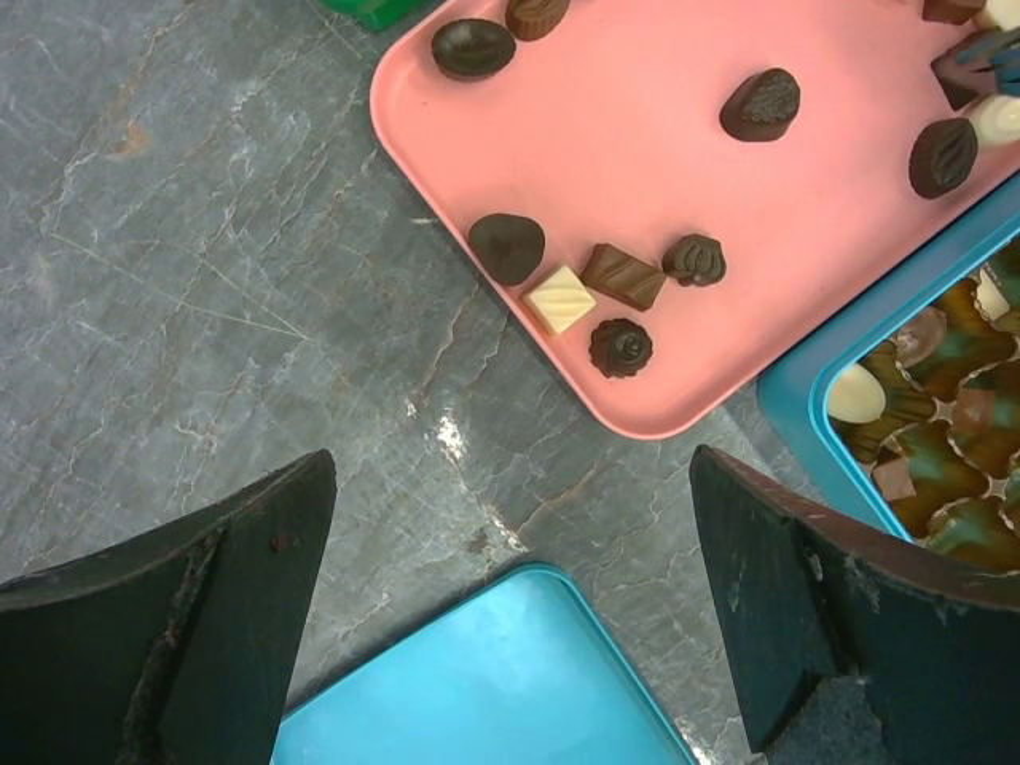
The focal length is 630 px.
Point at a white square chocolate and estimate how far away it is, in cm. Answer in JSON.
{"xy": [561, 298], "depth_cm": 28.4}
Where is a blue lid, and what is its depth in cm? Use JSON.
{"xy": [515, 678], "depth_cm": 31.8}
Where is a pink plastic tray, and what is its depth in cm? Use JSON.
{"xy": [593, 139], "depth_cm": 29.3}
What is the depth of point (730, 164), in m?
0.30
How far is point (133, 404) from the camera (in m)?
0.30
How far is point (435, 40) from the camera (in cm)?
26.8
